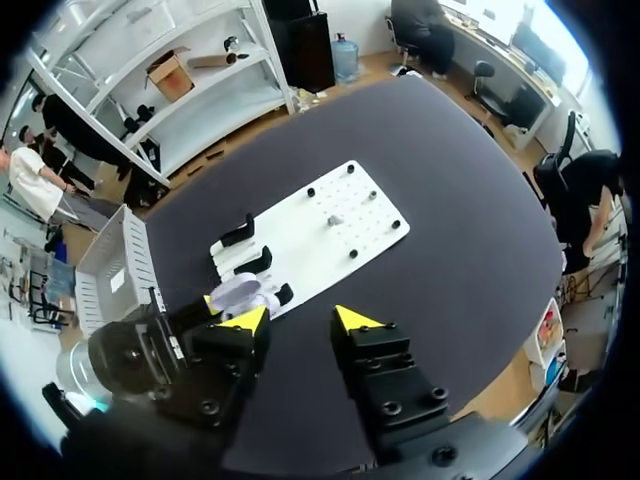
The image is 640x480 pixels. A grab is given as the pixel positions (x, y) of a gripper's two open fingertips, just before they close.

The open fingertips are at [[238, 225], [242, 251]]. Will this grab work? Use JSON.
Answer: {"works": true}

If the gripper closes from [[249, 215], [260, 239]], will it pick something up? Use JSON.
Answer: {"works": true}

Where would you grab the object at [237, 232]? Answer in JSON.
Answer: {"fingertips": [[238, 226], [247, 246]]}

